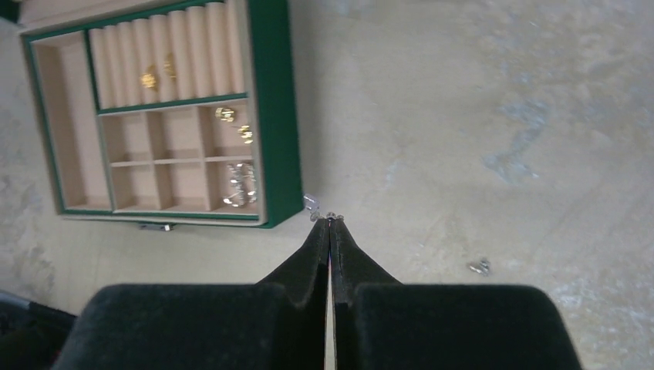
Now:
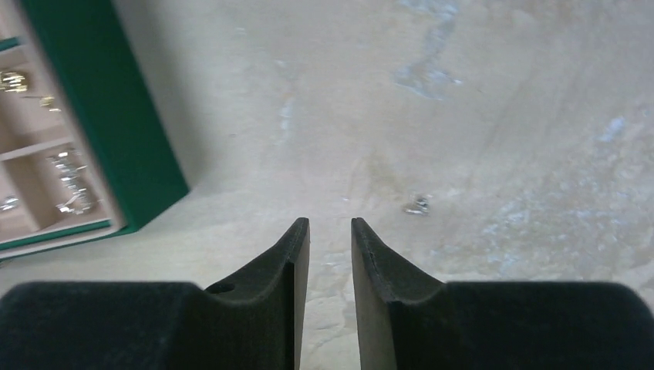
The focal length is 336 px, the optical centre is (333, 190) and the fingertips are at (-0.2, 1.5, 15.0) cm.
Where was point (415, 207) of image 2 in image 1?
[478, 266]
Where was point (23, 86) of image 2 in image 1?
[231, 118]
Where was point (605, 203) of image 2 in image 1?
out of view
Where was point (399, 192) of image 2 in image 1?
[466, 250]
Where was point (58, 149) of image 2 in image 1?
[238, 161]
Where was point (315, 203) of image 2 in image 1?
[396, 242]
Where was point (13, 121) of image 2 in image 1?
[216, 137]
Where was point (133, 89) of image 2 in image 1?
[290, 130]
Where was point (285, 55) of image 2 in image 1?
[402, 128]
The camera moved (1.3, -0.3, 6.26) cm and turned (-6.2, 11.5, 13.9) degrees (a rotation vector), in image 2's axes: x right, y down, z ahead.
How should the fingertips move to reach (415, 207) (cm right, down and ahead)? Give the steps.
In image 1: (478, 266)
Lens distortion: small
Without the rotation = (478, 266) rotated by (6.2, -11.5, -13.9) degrees = (411, 199)
Disparity in y = 199 - 207 = -8 px, too small to triangulate
Estimated depth ≈ 21.4 cm
Right of the camera = (x - centre x) × depth / focal length = (415 - 333) × 21.4 / 336 = 5.2 cm
Down from the camera = (y - centre y) × depth / focal length = (207 - 190) × 21.4 / 336 = 1.1 cm
Offset = (right, down, depth) - fingertips = (5.2, 1.1, 21.4) - (-0.2, 1.5, 15.0) = (5.4, -0.4, 6.4) cm
Between the fingers? no
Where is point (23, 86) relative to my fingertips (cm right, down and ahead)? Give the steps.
In image 1: (231, 118)
Lens distortion: small
Without the rotation = (231, 118) rotated by (6.2, -11.5, -13.9) degrees = (126, 110)
Disparity in x = 126 - 23 = 103 px
Pixels from centre = 126 - 333 = -207 px
Depth = (focal length × move right - pixels from centre × move ahead) / disparity = (336 × 1.3 - (-207) × 6.26) / 103 = (436.8 - (-1295.82)) / 103 = 1732.62 / 103 = 16.8 cm
Right of the camera ≈ -15.7 cm
Down from the camera ≈ -5.3 cm
Offset = (right, down, depth) - fingertips = (-15.7, -5.3, 16.8) - (-0.2, 1.5, 15.0) = (-15.5, -6.8, 1.8) cm
Between the fingers? no
